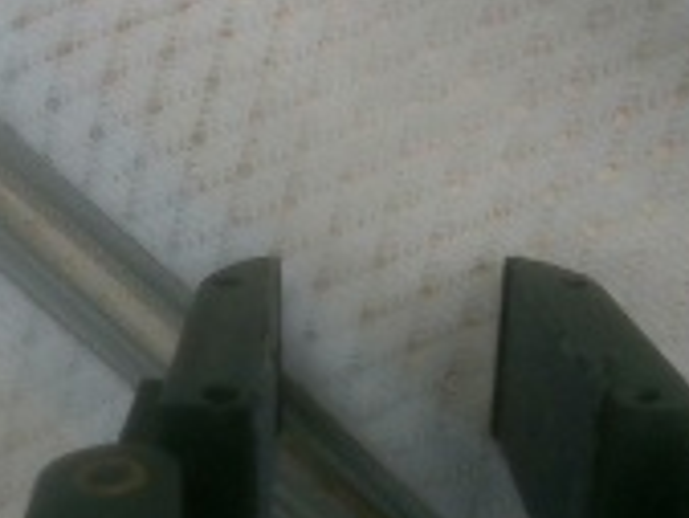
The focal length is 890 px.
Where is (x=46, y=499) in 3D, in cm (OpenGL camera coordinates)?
(-2.2, -1.8, -6.6)

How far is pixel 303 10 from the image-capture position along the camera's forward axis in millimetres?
116

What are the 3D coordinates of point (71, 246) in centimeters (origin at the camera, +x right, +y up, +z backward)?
(-3.6, 0.2, -11.6)

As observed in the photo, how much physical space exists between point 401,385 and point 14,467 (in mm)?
52

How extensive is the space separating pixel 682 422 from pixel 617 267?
48 mm

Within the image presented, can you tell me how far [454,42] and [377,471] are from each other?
56 millimetres

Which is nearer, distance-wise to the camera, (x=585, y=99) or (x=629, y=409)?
(x=629, y=409)

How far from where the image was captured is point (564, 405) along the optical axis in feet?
0.257

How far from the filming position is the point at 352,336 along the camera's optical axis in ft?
0.376

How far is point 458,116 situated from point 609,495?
59 mm

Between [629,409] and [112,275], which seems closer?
[629,409]

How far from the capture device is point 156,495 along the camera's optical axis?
66 millimetres

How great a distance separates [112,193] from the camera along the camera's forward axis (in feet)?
0.378

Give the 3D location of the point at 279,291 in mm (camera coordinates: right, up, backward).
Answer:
(-8, -4, -113)

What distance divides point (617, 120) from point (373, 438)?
0.052 meters

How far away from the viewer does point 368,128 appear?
0.116m

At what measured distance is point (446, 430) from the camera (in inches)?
4.52

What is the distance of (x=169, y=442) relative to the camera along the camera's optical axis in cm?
7.2

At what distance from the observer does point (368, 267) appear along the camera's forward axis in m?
0.115

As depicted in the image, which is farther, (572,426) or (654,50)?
(654,50)
